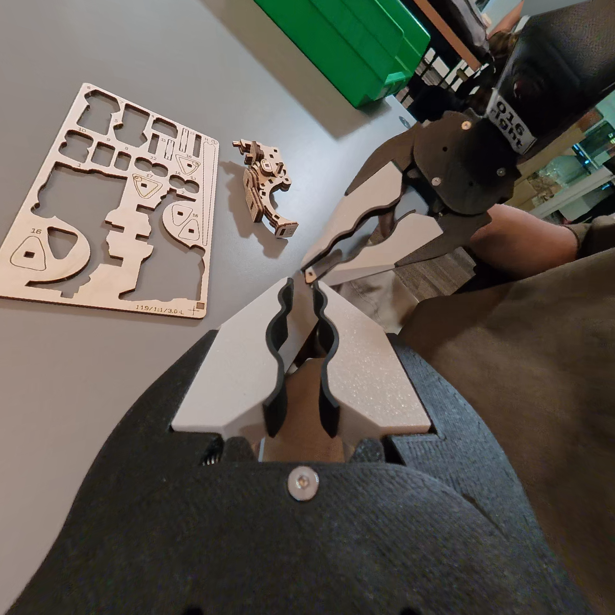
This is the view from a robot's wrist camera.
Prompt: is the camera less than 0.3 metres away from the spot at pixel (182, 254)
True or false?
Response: True.

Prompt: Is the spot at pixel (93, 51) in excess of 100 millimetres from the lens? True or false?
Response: True.

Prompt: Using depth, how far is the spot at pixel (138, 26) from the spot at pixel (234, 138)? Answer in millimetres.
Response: 133 millimetres.

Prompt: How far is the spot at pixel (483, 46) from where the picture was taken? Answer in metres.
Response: 1.195 metres.

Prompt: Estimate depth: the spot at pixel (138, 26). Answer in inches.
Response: 9.3 inches.

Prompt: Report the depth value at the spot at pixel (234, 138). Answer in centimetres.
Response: 23.8 centimetres.

